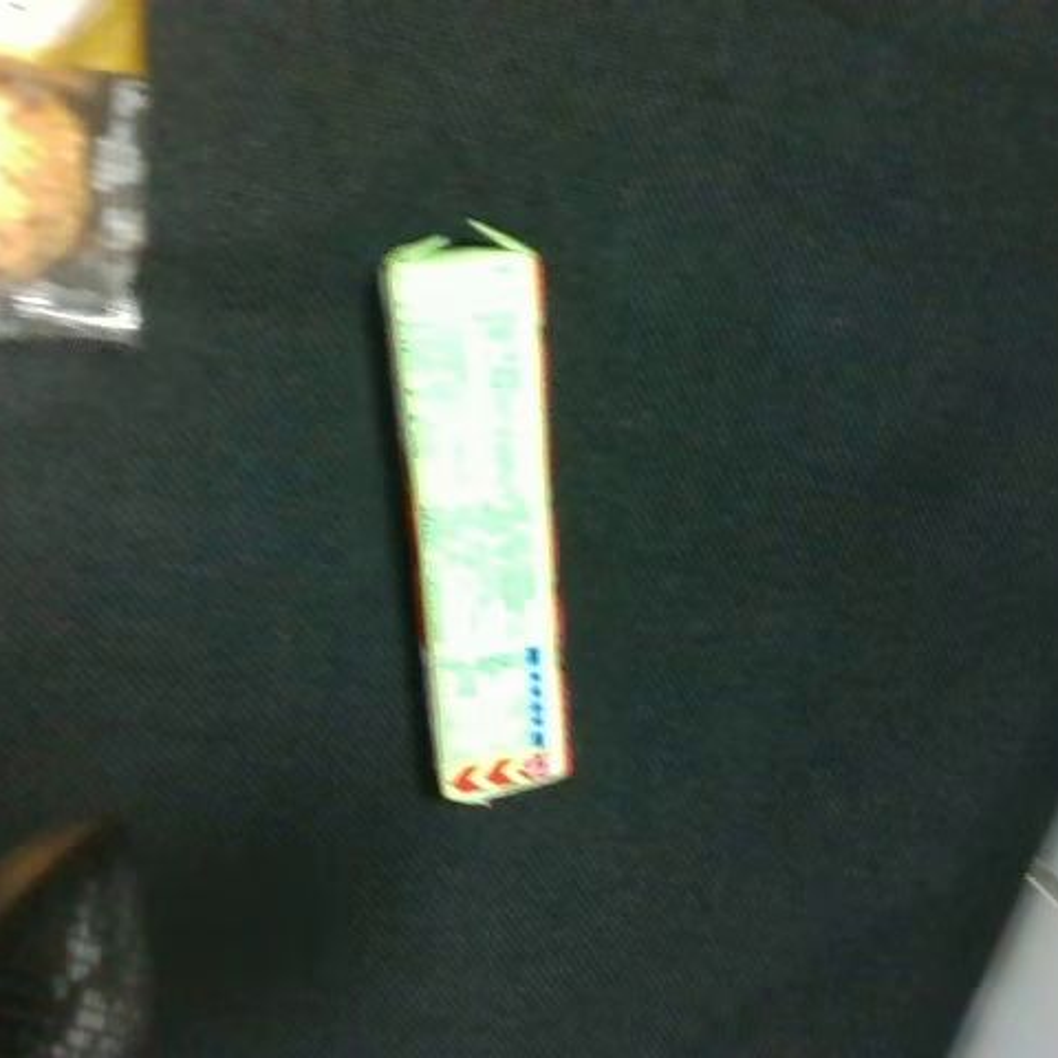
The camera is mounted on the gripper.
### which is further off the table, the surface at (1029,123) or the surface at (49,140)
The surface at (49,140)

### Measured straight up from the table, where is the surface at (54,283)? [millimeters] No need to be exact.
17 mm

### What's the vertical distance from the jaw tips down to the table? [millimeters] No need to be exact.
187 mm

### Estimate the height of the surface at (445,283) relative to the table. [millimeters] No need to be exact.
17 mm

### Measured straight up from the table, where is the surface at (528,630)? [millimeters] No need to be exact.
18 mm

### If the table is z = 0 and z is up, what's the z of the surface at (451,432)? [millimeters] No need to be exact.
18 mm

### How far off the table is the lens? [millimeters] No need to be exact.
277 mm

